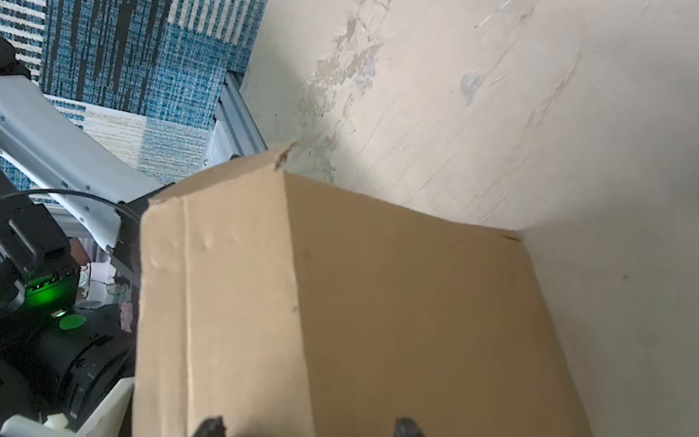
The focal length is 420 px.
Question: How far away does point 81,3 sit from the point where this was shot?
Answer: 50.5 centimetres

Question: Is point 35,124 at less than 20 centimetres from the camera? Reply YES or NO.
Answer: NO

Question: What's the distance to point 394,401 from the camera position?
Answer: 10.7 centimetres

Question: Tell me how far into the scene point 481,70 sits, measured from the camera.
Answer: 25.3 centimetres

